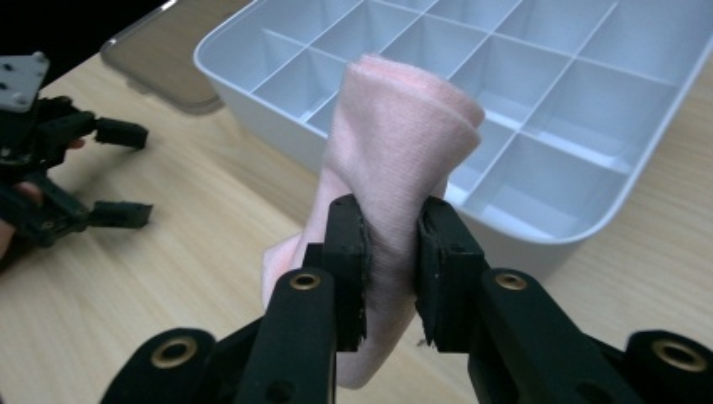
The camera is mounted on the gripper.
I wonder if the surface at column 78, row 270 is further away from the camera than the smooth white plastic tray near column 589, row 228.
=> yes
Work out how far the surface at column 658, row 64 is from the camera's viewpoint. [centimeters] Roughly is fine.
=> around 27 centimeters
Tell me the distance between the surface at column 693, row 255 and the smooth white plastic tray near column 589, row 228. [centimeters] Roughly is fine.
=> around 11 centimeters
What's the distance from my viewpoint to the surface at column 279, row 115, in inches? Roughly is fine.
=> around 9 inches
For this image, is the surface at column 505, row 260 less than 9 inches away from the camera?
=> yes
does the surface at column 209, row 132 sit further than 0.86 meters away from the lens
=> no
